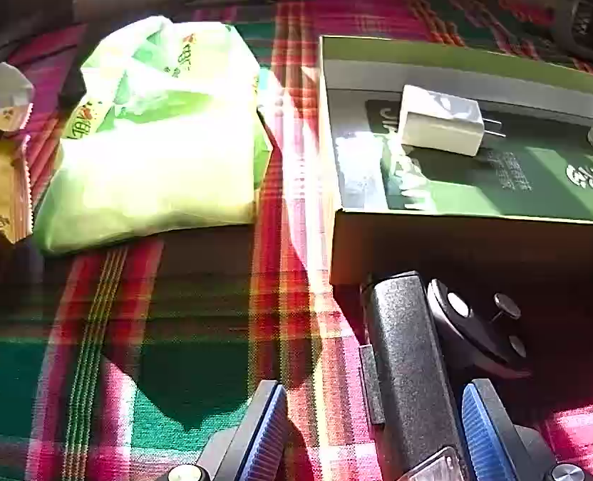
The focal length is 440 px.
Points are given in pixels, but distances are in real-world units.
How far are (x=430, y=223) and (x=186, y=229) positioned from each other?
0.097 meters

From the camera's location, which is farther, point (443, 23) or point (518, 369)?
point (443, 23)

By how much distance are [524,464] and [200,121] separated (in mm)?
135

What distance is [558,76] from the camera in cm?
23.2

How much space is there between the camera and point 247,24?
0.330 m

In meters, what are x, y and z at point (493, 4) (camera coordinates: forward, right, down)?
(0.446, 0.227, -0.300)

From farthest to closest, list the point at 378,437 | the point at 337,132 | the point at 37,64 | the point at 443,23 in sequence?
the point at 443,23 → the point at 37,64 → the point at 337,132 → the point at 378,437

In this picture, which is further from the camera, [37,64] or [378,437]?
[37,64]

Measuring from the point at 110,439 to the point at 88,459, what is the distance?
10mm

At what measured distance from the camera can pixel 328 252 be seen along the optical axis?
0.144 meters

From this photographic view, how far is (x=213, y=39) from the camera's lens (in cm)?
22.1

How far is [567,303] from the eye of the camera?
14.9 centimetres

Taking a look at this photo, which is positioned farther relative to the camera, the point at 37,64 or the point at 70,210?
the point at 37,64

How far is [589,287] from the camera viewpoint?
0.504ft

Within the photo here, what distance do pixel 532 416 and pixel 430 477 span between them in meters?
0.055

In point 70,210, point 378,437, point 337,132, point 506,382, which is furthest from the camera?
point 337,132

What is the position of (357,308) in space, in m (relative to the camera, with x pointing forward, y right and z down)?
(0.149, 0.021, 0.023)

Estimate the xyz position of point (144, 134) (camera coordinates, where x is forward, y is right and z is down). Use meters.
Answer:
(0.138, -0.051, -0.036)

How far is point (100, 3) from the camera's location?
37.0 cm

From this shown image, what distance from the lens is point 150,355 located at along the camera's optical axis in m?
0.137

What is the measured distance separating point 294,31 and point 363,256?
0.818ft

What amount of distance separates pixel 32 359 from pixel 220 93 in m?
0.115

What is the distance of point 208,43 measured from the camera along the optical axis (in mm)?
218
